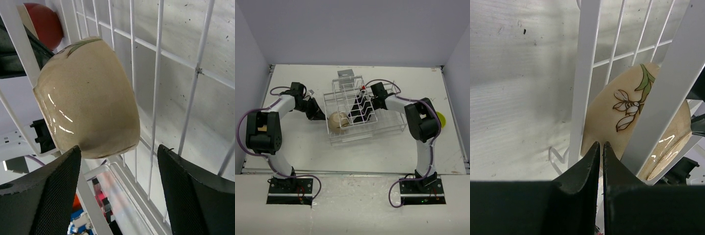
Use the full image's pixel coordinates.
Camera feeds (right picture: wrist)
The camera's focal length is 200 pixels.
- the bowl near [615, 136] camera depth (inches): 6
- the bowl near [615, 136] side relative to gripper (left/right): right
